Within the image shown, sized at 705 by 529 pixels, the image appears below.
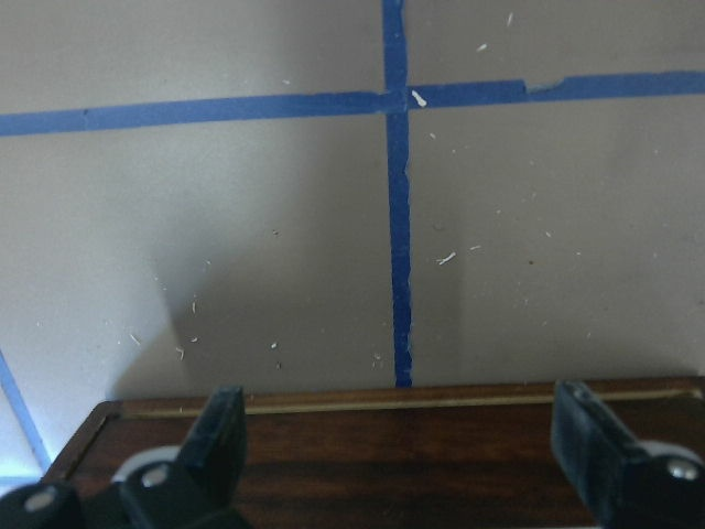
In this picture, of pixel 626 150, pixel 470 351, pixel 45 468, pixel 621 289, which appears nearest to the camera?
pixel 626 150

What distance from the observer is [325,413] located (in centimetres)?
27.9

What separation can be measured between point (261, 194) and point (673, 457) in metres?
0.195

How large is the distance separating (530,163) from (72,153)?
21.2cm

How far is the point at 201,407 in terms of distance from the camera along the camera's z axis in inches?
11.49

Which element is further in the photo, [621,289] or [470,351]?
[470,351]

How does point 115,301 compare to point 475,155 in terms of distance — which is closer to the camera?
point 475,155

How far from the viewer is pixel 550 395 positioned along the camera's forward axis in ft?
0.916

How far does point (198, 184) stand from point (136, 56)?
0.060m

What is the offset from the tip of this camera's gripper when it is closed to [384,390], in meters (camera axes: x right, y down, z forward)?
(0.002, 0.034, 0.133)

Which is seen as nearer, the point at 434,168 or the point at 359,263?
the point at 434,168

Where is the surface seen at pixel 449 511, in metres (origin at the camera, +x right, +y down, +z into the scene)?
(0.038, 0.108, 0.223)

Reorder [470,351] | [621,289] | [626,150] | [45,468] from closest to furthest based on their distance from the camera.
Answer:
[626,150]
[621,289]
[470,351]
[45,468]

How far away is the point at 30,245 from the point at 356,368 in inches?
7.18

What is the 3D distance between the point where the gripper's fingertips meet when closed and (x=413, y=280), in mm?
109

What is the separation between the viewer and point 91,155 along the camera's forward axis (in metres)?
0.240

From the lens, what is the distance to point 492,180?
0.237 metres

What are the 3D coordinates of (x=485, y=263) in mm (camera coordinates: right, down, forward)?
(62, 0, 256)

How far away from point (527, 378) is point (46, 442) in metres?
0.300

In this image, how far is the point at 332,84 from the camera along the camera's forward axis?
0.222m

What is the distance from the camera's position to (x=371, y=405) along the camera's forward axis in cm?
28.3

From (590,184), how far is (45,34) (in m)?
0.248

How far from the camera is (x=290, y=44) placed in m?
0.216

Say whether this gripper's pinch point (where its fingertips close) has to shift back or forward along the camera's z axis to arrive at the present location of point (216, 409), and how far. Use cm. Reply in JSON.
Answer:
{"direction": "back", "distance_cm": 3.2}

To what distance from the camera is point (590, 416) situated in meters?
0.119

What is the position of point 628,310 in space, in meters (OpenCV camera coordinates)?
(0.137, 0.024, 0.264)

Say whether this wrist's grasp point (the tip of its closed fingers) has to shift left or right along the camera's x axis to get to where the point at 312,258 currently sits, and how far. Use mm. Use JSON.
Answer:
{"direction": "left", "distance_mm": 36}
